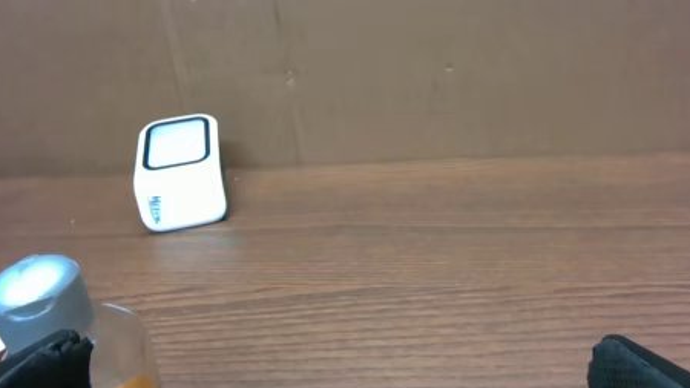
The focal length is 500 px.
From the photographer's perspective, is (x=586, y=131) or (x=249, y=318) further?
(x=586, y=131)

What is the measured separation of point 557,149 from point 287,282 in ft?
1.204

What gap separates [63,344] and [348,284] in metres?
0.340

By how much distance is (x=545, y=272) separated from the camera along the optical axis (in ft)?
1.325

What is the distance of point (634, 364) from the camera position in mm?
82

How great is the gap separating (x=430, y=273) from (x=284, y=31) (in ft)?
1.095

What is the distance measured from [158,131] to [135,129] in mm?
130

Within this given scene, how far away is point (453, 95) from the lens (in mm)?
581

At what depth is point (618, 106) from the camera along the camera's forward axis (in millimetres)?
553

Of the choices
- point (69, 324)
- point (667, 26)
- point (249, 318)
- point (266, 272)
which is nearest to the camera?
point (69, 324)

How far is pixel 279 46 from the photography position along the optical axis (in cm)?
58.8

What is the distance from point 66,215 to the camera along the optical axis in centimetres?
60.1

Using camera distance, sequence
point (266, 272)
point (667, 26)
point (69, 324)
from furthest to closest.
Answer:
point (667, 26), point (266, 272), point (69, 324)

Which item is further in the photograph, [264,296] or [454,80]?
[454,80]

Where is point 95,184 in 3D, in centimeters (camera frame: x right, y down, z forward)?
(-33.7, -1.3, 67.6)

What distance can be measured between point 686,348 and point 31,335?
0.363 m

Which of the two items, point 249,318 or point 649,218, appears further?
point 649,218

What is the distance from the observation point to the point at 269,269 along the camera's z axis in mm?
453

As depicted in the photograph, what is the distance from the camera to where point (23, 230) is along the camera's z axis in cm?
57.6

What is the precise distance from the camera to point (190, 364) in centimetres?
35.9

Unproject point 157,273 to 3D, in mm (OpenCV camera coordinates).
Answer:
(-174, 74, 466)

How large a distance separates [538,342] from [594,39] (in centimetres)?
35.4

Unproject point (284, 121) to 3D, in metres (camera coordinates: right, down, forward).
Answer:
(-0.077, -0.092, 0.633)
